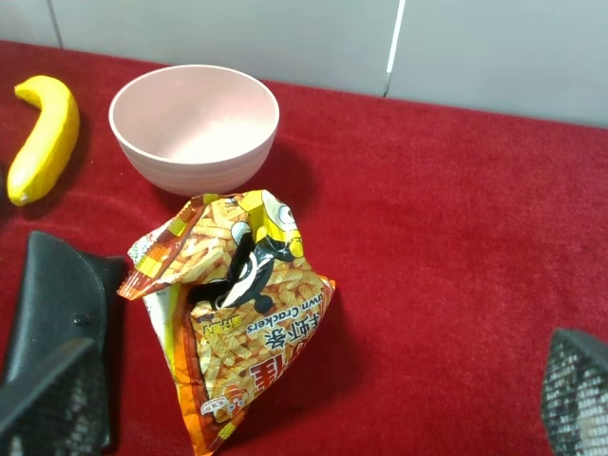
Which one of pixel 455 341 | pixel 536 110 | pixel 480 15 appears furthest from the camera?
pixel 536 110

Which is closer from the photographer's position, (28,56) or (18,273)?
(18,273)

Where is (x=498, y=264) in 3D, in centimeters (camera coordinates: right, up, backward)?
(17.2, -2.9, -50.4)

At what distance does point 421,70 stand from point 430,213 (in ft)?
0.707

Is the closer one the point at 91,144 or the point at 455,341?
the point at 455,341

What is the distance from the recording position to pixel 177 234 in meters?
0.379

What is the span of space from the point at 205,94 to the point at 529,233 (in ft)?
1.114

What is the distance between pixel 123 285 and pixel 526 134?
48.0cm

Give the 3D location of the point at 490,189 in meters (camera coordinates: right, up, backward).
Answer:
(0.188, 0.042, -0.572)

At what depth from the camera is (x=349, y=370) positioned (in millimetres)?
424

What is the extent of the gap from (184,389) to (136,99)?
291 mm

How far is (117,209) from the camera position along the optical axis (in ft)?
1.716

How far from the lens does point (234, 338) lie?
1.178 ft

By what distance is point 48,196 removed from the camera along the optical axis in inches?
20.85

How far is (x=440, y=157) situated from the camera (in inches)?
23.78

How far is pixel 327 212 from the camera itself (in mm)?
538

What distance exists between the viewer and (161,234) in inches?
14.69

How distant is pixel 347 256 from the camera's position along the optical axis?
0.501 metres

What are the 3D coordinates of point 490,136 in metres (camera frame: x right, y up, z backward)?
(0.208, 0.105, -0.634)

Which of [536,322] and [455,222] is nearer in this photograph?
[536,322]

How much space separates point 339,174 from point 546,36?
0.279 metres

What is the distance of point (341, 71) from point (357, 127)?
10.1 centimetres

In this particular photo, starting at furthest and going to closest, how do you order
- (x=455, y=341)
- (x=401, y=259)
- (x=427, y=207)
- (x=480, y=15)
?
(x=480, y=15), (x=427, y=207), (x=401, y=259), (x=455, y=341)
